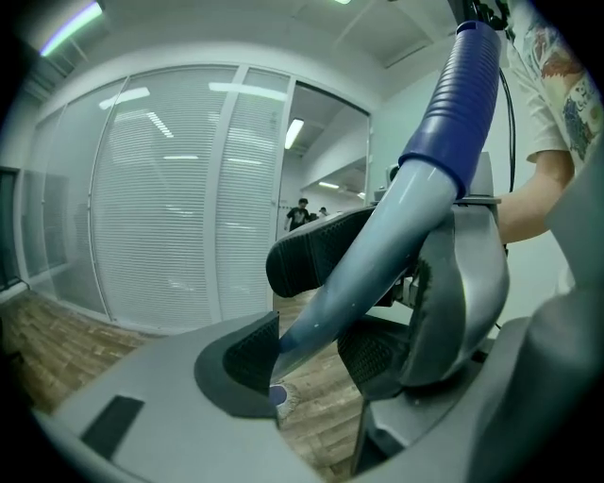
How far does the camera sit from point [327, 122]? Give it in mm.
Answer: about 2789 millimeters
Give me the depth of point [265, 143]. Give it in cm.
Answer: about 92.1 centimeters
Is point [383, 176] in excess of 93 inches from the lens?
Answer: no
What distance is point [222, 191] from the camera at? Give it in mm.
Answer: about 884 millimeters
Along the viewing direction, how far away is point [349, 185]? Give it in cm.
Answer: about 538.4 centimeters
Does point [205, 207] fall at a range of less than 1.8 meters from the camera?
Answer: yes
